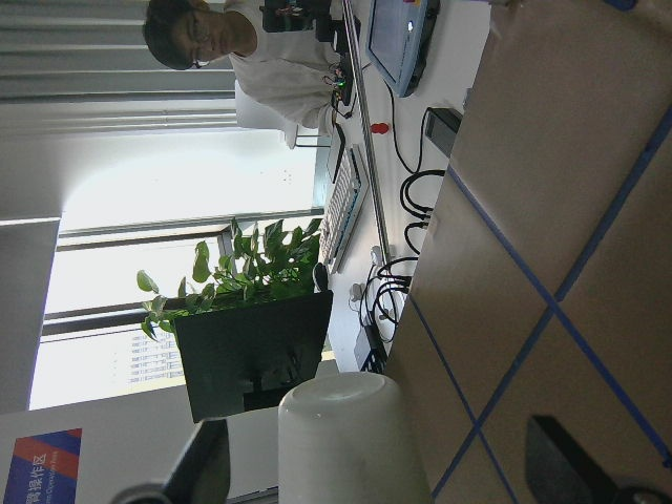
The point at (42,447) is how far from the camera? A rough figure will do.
2.35 metres
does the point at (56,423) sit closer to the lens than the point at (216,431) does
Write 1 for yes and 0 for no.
0
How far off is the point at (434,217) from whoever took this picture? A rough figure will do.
0.68 metres
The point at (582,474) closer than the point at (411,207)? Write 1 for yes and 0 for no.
1
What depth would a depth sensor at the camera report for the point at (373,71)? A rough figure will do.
1.03 metres
